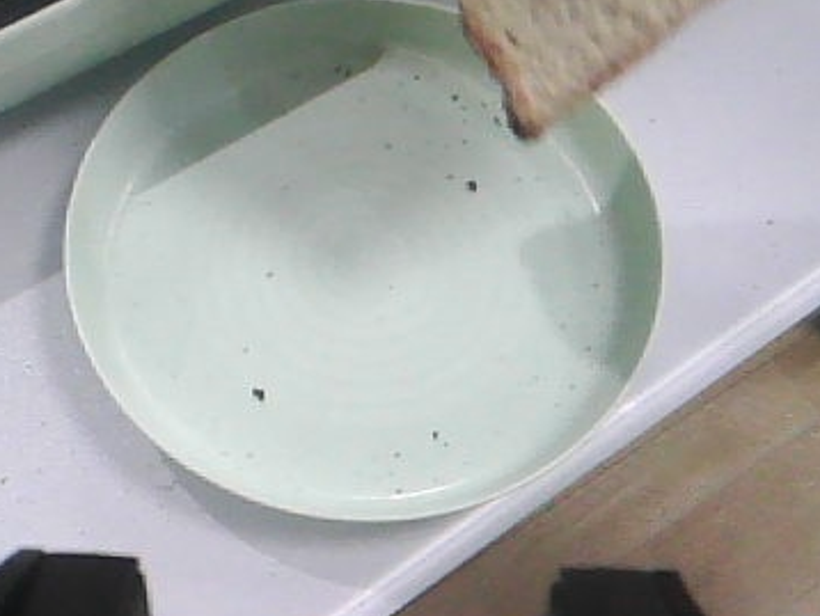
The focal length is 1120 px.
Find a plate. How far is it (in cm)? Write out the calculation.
Pixel: (360, 303)
Endpoints: (112, 108), (600, 418)
Apparent span = √((600 − 112)² + (418 − 108)²) = 578 px
True span ≈ 18.1 cm
Distance from the camera = focal length × true span ÷ apparent span = 1120 × 18.1 ÷ 578 = 35.1 cm
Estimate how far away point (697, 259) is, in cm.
37.1
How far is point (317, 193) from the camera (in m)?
0.371
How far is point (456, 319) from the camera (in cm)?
35.5
